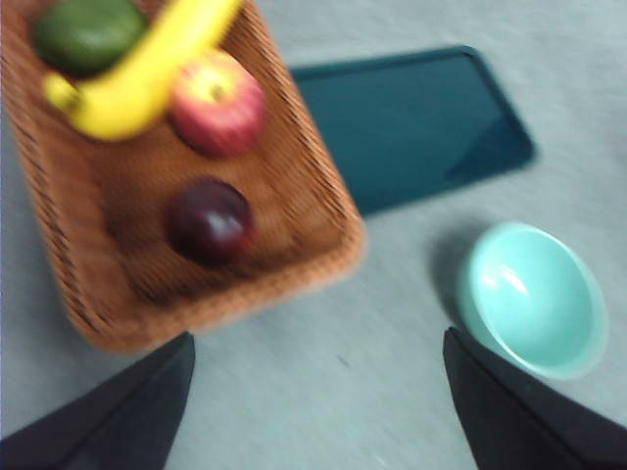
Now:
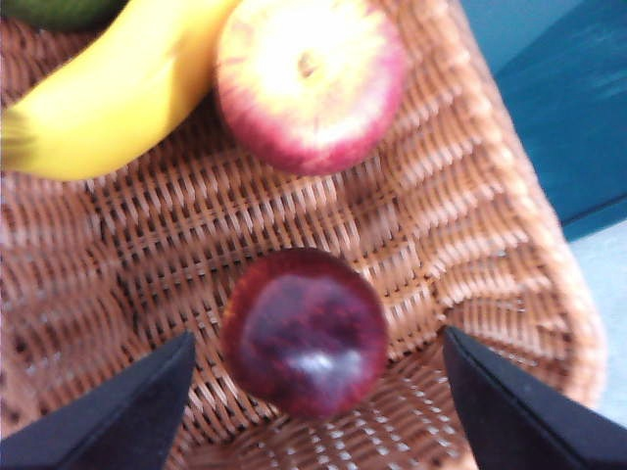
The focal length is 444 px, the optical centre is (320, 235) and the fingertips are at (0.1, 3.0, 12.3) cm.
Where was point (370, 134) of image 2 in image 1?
[248, 126]
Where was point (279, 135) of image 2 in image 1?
[203, 122]
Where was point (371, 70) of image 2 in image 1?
[247, 96]
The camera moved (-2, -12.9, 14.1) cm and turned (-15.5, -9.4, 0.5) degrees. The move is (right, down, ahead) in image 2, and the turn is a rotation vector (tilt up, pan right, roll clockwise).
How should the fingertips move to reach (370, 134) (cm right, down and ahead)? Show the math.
Same point in image 1: (248, 126)
Lens distortion: small
With the camera's turn undone = (248, 126) rotated by (15.5, 9.4, -0.5) degrees = (316, -11)
Disparity in y = -11 − 134 = -145 px
Pixels from centre = -11 − 235 = -246 px
Depth = (focal length × move down − pixels from centre × move ahead) ÷ disparity = (444 × (-12.9) − (-246) × 14.1) ÷ (-145) = (-5727.6 − (-3468.6)) ÷ (-145) = -2259 ÷ (-145) = 15.6 cm
Right of the camera = (x − centre x) × depth ÷ focal length = (370 − 320) × 15.6 ÷ 444 = 1.8 cm
Down from the camera = (y − centre y) × depth ÷ focal length = (134 − 235) × 15.6 ÷ 444 = -3.5 cm
From the fingertips = (right, down, depth) − fingertips = (1.8, -3.5, 15.6) − (0.1, 3.0, 12.3) = (1.7, -6.5, 3.3) cm
Between the fingers? no
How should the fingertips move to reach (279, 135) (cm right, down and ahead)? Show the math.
Same point in image 1: (203, 122)
Lens distortion: small
With the camera's turn undone = (203, 122) rotated by (15.5, 9.4, -0.5) degrees = (268, -12)
Disparity in y = -12 − 135 = -147 px
Pixels from centre = -12 − 235 = -247 px
Depth = (focal length × move down − pixels from centre × move ahead) ÷ disparity = (444 × (-12.9) − (-247) × 14.1) ÷ (-147) = (-5727.6 − (-3482.7)) ÷ (-147) = -2244.9 ÷ (-147) = 15.3 cm
Right of the camera = (x − centre x) × depth ÷ focal length = (279 − 320) × 15.3 ÷ 444 = -1.4 cm
Down from the camera = (y − centre y) × depth ÷ focal length = (135 − 235) × 15.3 ÷ 444 = -3.4 cm
From the fingertips = (right, down, depth) − fingertips = (-1.4, -3.4, 15.3) − (0.1, 3.0, 12.3) = (-1.5, -6.4, 3.0) cm
Between the fingers? no
